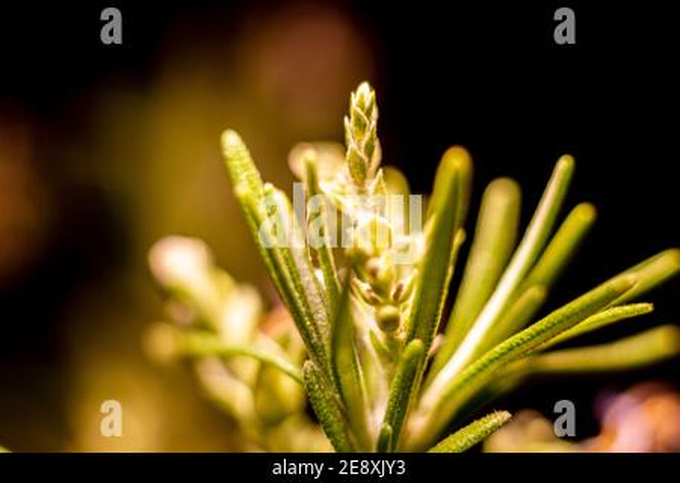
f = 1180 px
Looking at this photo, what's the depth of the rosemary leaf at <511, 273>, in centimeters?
It's 8.6 cm away.
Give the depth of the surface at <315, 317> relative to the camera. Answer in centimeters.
The depth is 7.9 cm.
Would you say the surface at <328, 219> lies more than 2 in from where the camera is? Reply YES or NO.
YES.
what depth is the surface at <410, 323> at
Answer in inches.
It's roughly 3.1 in from the lens.
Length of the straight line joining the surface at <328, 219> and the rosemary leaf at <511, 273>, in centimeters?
Best guess: 1.5 cm.
